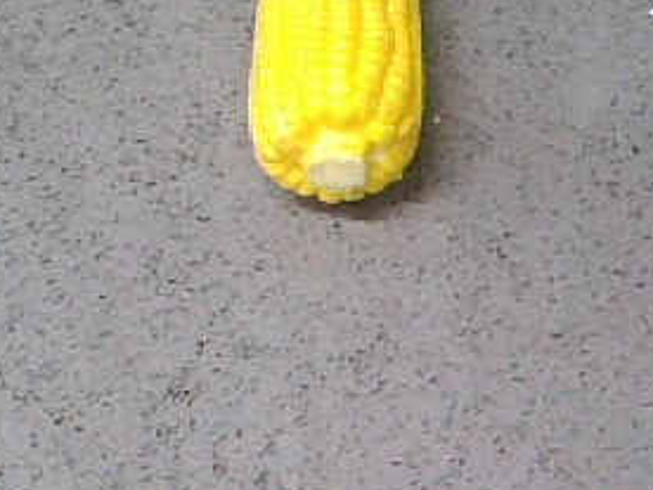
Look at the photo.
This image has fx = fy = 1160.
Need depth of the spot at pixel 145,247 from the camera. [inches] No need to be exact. 14 inches
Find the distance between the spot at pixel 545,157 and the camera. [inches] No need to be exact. 14 inches
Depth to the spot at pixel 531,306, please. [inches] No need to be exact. 13 inches
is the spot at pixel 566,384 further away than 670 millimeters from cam no
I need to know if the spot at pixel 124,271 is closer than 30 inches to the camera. yes
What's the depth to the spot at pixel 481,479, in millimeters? 290 millimeters
